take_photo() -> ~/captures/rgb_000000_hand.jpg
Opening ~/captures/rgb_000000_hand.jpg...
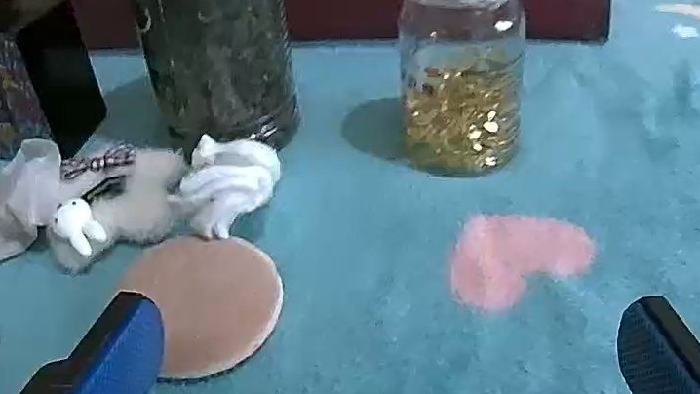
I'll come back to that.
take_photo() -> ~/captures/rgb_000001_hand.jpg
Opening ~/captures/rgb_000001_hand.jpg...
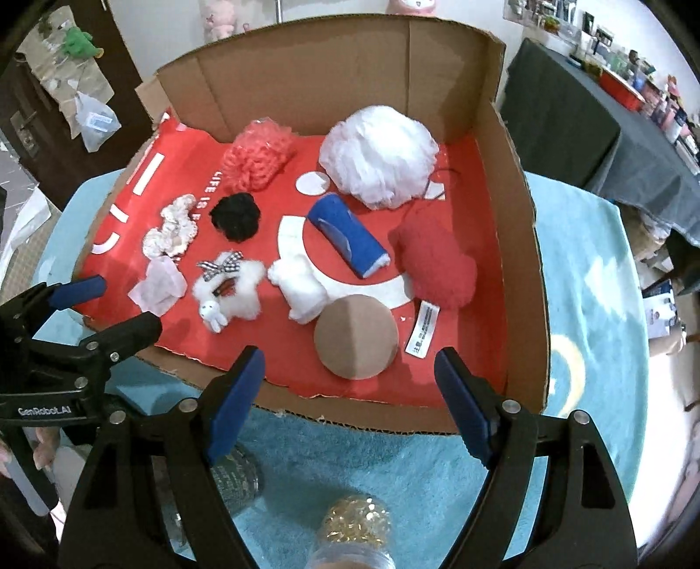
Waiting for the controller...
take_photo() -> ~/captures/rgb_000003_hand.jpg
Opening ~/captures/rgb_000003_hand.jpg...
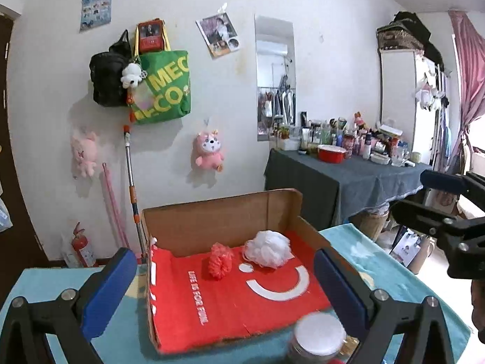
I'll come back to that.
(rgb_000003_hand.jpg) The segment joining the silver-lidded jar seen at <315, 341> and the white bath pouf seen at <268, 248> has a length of 27.0 centimeters.
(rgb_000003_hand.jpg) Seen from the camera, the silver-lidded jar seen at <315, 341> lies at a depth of 16.6 centimeters.
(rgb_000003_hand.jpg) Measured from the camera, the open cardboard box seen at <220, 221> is 48.1 centimeters away.
